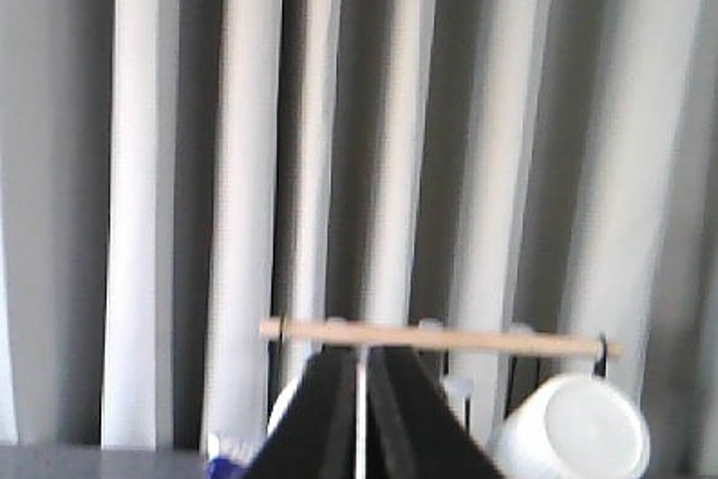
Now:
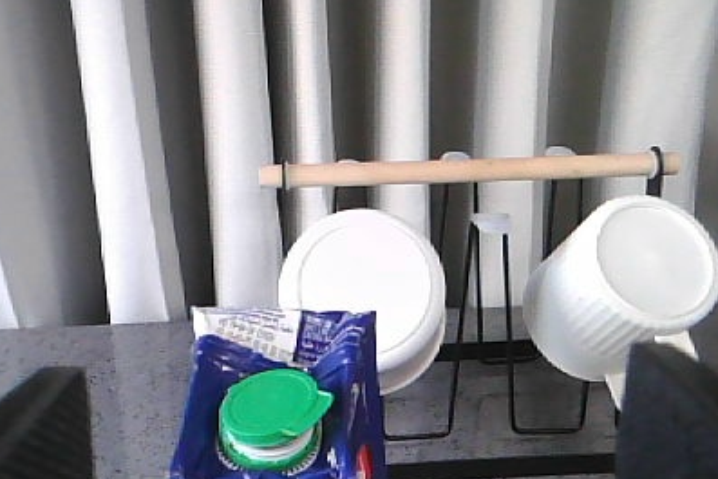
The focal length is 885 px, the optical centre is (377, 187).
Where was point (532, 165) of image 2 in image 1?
[496, 339]
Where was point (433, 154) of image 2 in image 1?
[411, 316]
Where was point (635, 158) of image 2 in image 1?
[585, 342]
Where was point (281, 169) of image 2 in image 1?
[278, 324]
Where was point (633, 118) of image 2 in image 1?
[591, 305]
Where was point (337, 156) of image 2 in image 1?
[326, 312]
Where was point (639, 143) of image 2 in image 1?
[593, 327]
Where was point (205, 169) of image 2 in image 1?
[208, 310]
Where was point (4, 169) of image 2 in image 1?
[31, 294]
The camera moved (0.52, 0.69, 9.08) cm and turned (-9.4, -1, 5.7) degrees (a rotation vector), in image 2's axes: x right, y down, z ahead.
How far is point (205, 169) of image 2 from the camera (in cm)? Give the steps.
Same point in image 1: (208, 310)
Lens distortion: small
Without the rotation = (208, 310) rotated by (9.4, 1, -5.7) degrees = (231, 179)
Disparity in x = 231 - 205 = 26 px
Pixels from centre = 231 - 377 = -146 px
Depth = (focal length · move right - pixels from centre · move ahead) / disparity = (885 · 0.52 - (-146) · 9.08) / 26 = (460.2 - (-1325.68)) / 26 = 1785.88 / 26 = 68.7 cm
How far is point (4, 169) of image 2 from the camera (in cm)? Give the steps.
Same point in image 1: (31, 294)
Lens distortion: small
Without the rotation = (31, 294) rotated by (9.4, 1, -5.7) degrees = (57, 181)
Disparity in x = 57 - 4 = 53 px
Pixels from centre = 57 - 377 = -320 px
Depth = (focal length · move right - pixels from centre · move ahead) / disparity = (885 · 0.52 - (-320) · 9.08) / 53 = (460.2 - (-2905.6)) / 53 = 3365.8 / 53 = 63.5 cm
